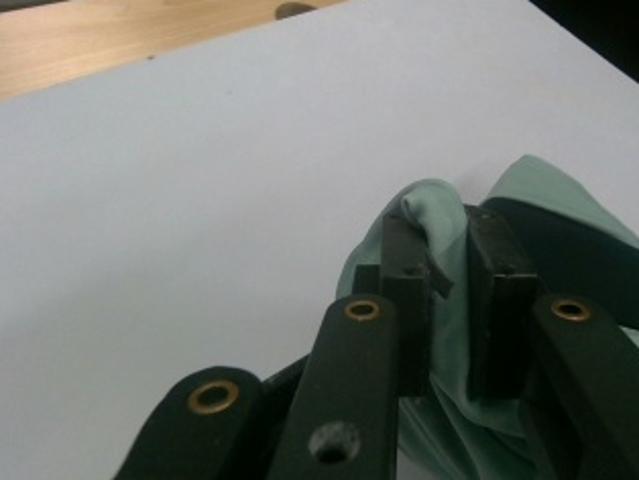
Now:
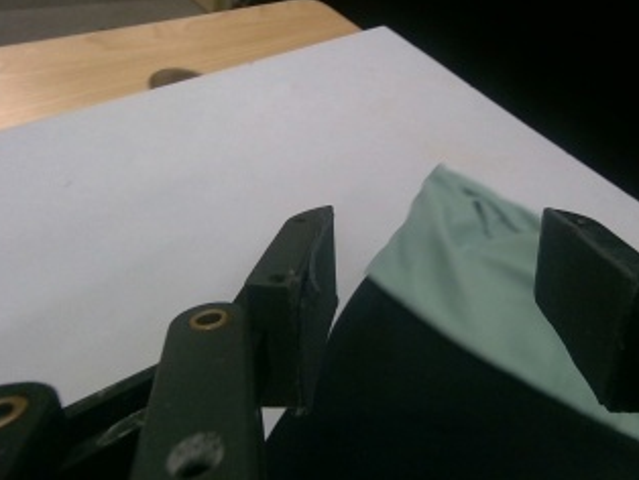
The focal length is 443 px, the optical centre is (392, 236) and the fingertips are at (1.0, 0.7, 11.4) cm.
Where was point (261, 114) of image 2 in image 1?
[371, 44]
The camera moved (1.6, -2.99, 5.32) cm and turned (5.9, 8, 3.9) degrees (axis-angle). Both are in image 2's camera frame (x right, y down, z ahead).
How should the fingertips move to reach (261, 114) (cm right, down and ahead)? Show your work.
Same point in image 1: (371, 44)
Lens distortion: small
Corrected for the turn = (371, 44) rotated by (-5.9, -8, -3.9) degrees = (299, 97)
Shift in x = 299 - 261 = 38 px
Pixels from centre = 299 - 392 = -93 px
Depth = (focal length × move right - pixels from centre × move ahead) / shift = (443 × 1.6 - (-93) × 5.32) / 38 = (708.8 - (-494.76)) / 38 = 1203.56 / 38 = 31.7 cm
Right of the camera = (x - centre x) × depth / focal length = (261 - 392) × 31.7 / 443 = -9.4 cm
Down from the camera = (y - centre y) × depth / focal length = (114 - 236) × 31.7 / 443 = -8.7 cm
Offset = (right, down, depth) - fingertips = (-9.4, -8.7, 31.7) - (1.0, 0.7, 11.4) = (-10.4, -9.4, 20.3) cm
Would the fingertips close on that exact spot? no
